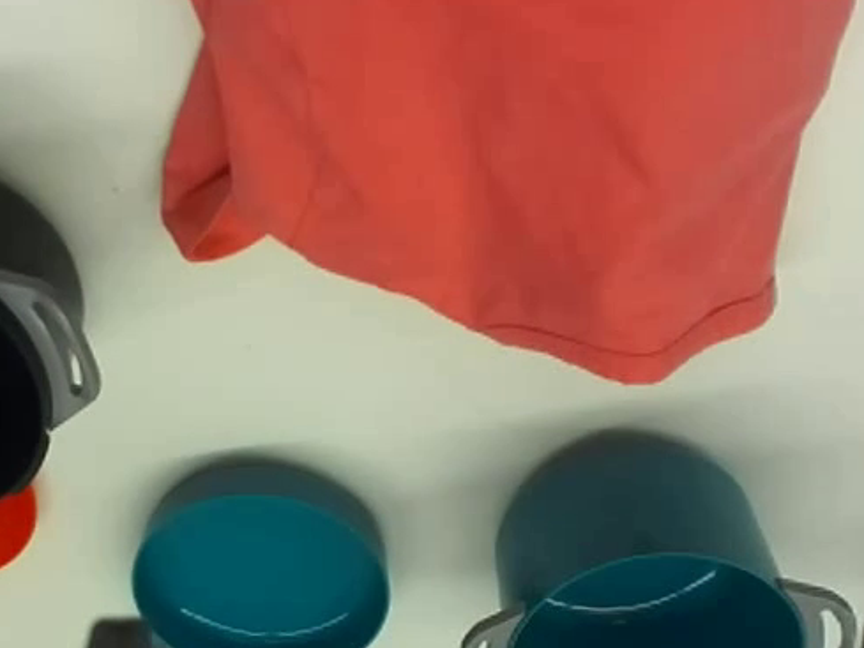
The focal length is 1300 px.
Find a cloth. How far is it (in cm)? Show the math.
Location: (538, 92)
Opposite edges: (175, 124), (806, 124)
Apparent size = 806 - 175 = 631 px
Actual size ≈ 21.0 cm
Distance from the camera = focal length * actual size / apparent size = 1300 * 21.0 / 631 = 43.3 cm
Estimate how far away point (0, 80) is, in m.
0.461
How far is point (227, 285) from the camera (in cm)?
50.8
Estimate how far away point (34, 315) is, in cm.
43.6
